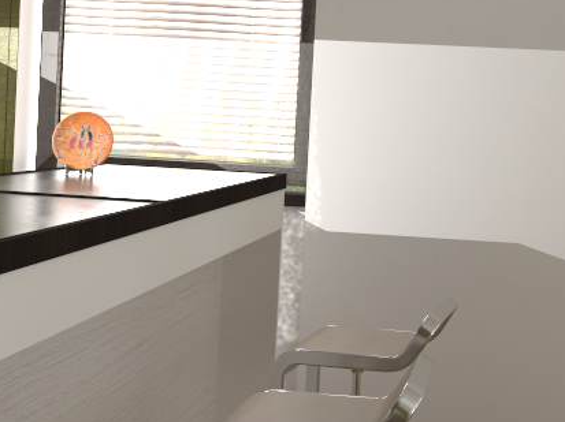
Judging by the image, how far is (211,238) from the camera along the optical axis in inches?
132

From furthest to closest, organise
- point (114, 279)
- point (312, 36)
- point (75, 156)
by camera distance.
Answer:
1. point (312, 36)
2. point (75, 156)
3. point (114, 279)

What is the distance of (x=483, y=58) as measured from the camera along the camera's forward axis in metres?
4.68

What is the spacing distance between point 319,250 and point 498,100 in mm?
930

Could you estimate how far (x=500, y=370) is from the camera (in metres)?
4.76

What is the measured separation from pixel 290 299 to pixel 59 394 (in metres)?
2.19

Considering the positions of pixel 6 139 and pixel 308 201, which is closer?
pixel 308 201

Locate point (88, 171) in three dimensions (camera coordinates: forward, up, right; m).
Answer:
(3.76, 0.12, -0.58)

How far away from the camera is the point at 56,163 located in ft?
17.5

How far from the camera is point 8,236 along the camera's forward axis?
6.72ft

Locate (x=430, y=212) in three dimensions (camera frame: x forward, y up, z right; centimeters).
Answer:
(477, -1, 58)

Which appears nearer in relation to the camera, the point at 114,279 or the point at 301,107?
the point at 114,279

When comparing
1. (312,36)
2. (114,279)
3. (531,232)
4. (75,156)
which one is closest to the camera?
(114,279)

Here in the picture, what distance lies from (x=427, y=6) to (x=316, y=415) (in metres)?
2.56

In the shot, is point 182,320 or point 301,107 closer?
point 182,320

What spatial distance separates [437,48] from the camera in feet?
15.5

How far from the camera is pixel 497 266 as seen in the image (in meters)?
4.73

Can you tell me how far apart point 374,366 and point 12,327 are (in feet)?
4.22

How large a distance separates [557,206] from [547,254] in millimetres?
192

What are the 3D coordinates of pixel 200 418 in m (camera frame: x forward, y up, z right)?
(4.23, -0.70, -0.27)

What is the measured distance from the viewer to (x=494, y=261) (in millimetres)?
4735

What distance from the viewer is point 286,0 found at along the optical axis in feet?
16.8

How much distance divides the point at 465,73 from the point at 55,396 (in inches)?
94.7
